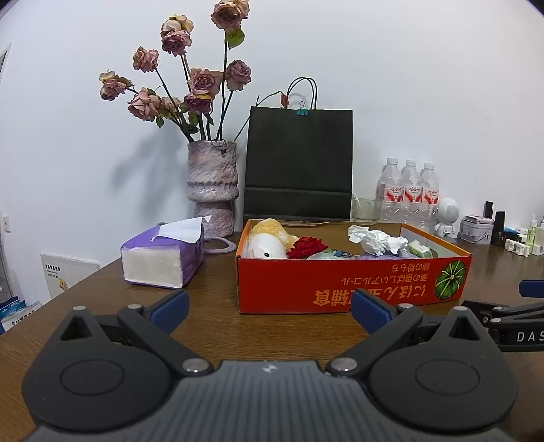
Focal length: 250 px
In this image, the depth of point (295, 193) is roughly 589 mm.
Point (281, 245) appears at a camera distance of 364 mm.
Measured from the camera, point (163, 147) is 697 mm away.
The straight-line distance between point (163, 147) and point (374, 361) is 782 mm.
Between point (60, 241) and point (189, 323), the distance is 959 mm.
